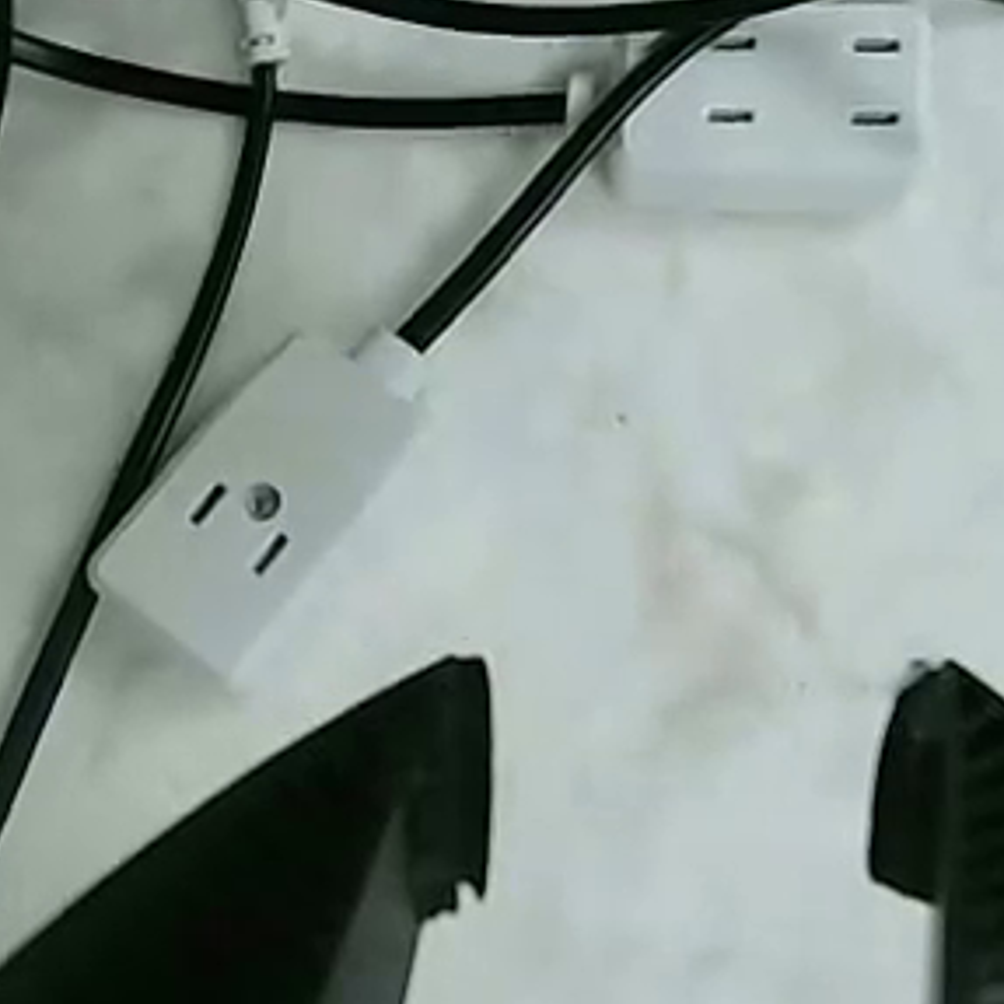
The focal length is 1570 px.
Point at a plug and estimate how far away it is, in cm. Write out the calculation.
Position in the image: (260, 498)
Edges: (160, 634), (364, 350)
Apparent span = √((364 − 160)² + (634 − 350)²) = 350 px
Real span ≈ 5.1 cm
Distance from the camera = focal length × real span / apparent span = 1570 × 5.1 / 350 = 22.9 cm
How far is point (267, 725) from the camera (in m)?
0.241
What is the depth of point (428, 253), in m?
0.254
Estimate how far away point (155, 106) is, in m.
0.257
